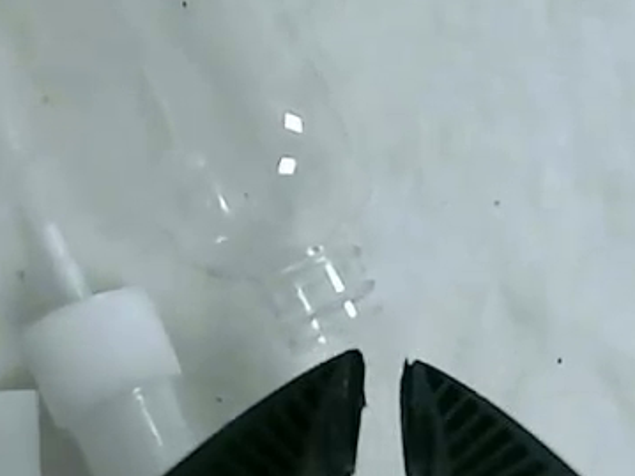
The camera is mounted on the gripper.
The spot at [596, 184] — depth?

Around 18.5 cm

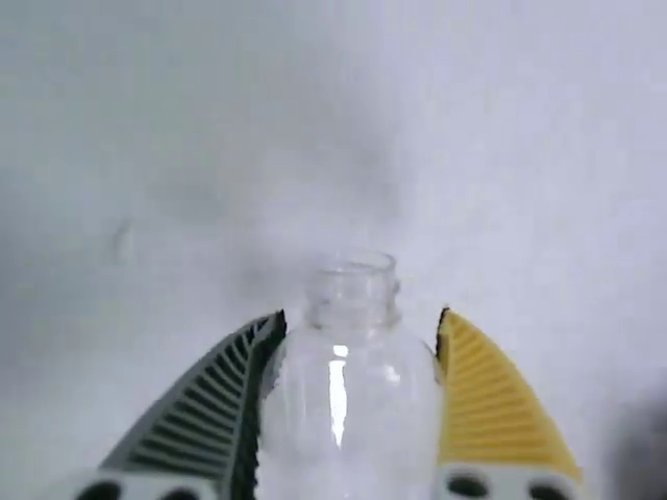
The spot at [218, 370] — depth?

Around 10.3 cm

